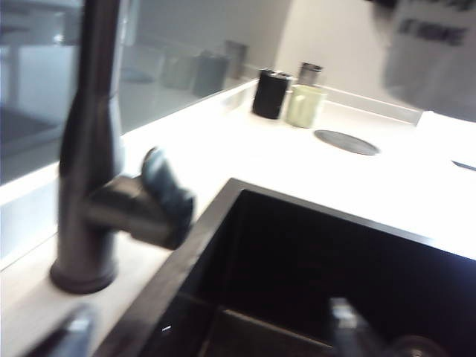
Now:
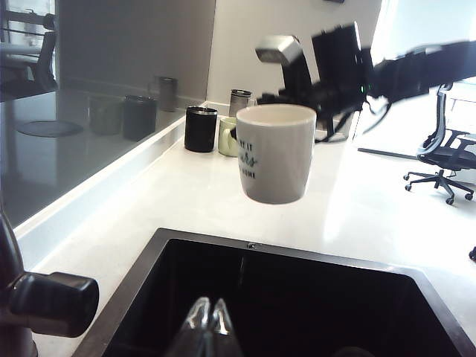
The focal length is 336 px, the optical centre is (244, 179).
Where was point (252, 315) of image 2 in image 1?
[317, 285]
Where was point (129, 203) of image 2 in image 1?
[199, 151]
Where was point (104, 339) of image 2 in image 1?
[184, 268]
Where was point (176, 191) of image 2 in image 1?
[245, 149]
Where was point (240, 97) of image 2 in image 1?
[310, 71]
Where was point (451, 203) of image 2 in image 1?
out of view
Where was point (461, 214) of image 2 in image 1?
out of view
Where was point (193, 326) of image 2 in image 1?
on the gripper
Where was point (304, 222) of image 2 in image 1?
[381, 199]
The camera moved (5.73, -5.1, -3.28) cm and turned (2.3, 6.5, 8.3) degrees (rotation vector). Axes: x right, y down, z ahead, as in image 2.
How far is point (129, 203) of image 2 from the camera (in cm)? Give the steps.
Match in image 1: (199, 151)
Lens distortion: small
Without the rotation = (199, 151) rotated by (-2.3, -6.5, -8.3) degrees = (157, 174)
Parallax in y = 174 - 203 = -29 px
Pixels from centre = 174 - 179 = -5 px
Depth = (focal length * move down - pixels from centre * move ahead) / parallax = (336 * (-5.1) - (-5) * (-3.28)) / (-29) = (-1713.6 - 16.4) / (-29) = -1730 / (-29) = 59.7 cm
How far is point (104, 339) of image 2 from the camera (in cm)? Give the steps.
Match in image 1: (184, 268)
Lens distortion: small
Without the rotation = (184, 268) rotated by (-2.3, -6.5, -8.3) degrees = (158, 296)
Parallax in x = 158 - 104 = 54 px
Pixels from centre = 158 - 244 = -86 px
Depth = (focal length * move right - pixels from centre * move ahead) / parallax = (336 * 5.73 - (-86) * (-3.28)) / 54 = (1925.28 - 282.08) / 54 = 1643.2 / 54 = 30.4 cm
